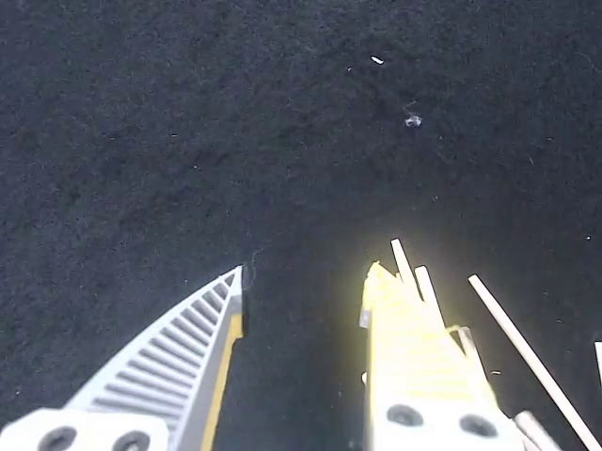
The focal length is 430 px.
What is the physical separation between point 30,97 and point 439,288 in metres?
0.219

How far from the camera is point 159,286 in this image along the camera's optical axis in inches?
7.74

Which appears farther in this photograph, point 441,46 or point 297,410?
point 441,46

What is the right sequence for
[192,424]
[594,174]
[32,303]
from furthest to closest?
1. [594,174]
2. [32,303]
3. [192,424]

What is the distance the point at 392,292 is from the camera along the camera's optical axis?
12.2 centimetres

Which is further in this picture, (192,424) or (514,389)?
(514,389)

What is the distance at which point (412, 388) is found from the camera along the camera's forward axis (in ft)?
0.282

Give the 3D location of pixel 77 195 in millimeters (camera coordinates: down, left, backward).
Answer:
(-11, 99, -200)

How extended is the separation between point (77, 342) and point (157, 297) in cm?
3.9

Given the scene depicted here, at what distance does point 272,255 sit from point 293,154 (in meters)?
0.051

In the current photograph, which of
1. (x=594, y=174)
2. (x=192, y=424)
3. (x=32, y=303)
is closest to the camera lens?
(x=192, y=424)

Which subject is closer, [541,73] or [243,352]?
[243,352]

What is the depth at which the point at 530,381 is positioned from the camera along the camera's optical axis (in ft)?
0.678

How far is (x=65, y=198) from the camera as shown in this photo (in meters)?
0.199

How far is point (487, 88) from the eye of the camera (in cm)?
23.2

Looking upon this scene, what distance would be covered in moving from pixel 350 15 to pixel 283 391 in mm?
194

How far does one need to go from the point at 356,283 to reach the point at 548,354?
0.100 metres

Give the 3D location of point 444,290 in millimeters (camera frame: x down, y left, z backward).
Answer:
(35, -76, -211)

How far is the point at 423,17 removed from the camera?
23.5cm

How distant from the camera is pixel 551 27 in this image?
24.4cm

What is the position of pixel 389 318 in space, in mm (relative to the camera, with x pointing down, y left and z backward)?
(25, -26, -110)

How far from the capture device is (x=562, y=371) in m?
0.209
